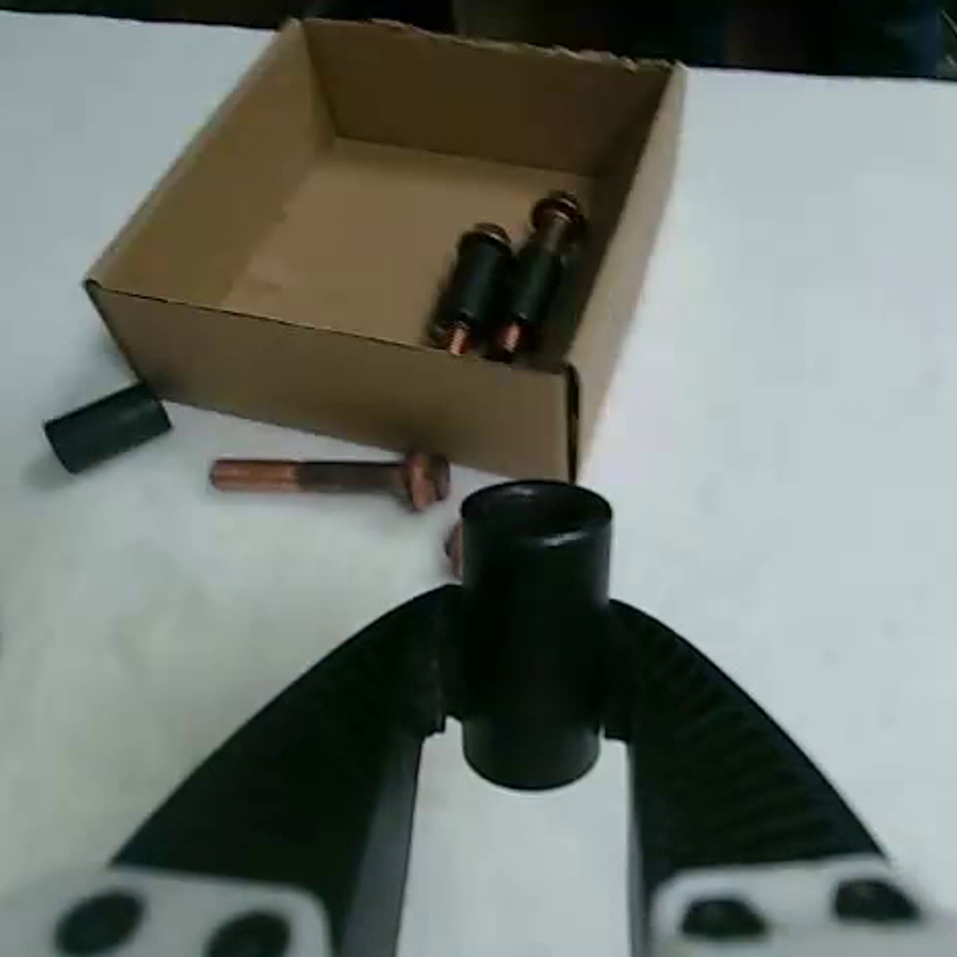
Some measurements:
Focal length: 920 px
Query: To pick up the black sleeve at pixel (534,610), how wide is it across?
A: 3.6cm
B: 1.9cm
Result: B
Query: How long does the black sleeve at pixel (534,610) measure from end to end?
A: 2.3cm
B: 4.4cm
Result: B
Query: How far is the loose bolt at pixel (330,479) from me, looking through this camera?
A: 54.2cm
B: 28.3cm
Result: B
